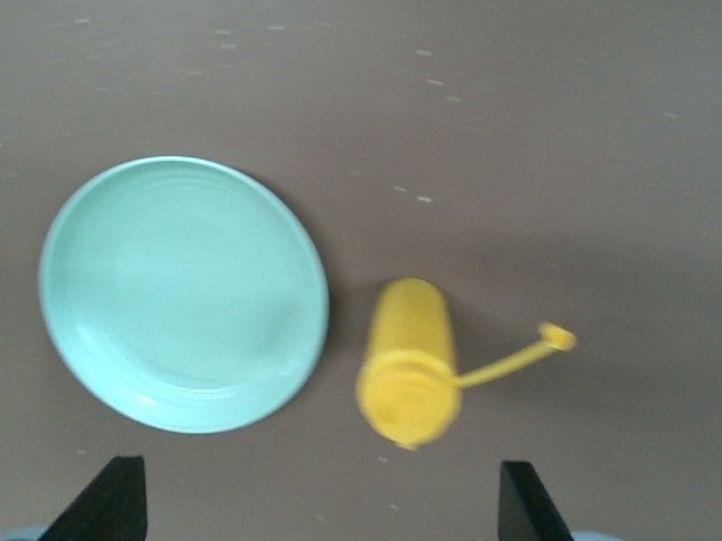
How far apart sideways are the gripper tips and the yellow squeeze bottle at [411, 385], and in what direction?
33 mm to the right

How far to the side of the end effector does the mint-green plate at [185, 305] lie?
119 mm to the left

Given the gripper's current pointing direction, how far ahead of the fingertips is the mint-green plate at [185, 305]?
275 mm

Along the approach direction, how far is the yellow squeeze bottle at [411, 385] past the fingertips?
123 mm

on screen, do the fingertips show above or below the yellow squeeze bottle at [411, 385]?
below

